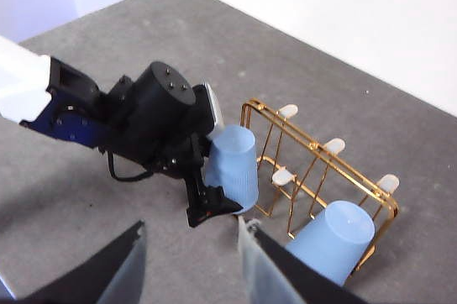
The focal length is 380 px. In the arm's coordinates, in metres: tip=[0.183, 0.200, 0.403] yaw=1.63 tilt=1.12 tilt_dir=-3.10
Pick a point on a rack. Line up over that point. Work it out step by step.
Rack: at (318, 154)
Where the gripper would land: below the picture
Gap right in the picture ≈ 0.151 m
Gap up in the picture ≈ 0.238 m
Picture right, in the arm's axes = (cos(yaw), sin(yaw)) = (cos(1.63), sin(1.63)) = (-0.059, 0.998)
Picture up, in the arm's axes = (-sin(yaw), cos(yaw)) = (-0.998, -0.059)
Move = gap right × picture right + gap up × picture up = 0.151 × (-0.059, 0.998) + 0.238 × (-0.998, -0.059) = (-0.246, 0.137) m
Target = tip + move = (0.183, 0.200) + (-0.246, 0.137) = (-0.063, 0.337) m
Length of the move = √((-0.246)² + 0.137²) = 0.282 m
Lined up before the move (within 0.02 m)? 0.282 ≥ 0.02, so no
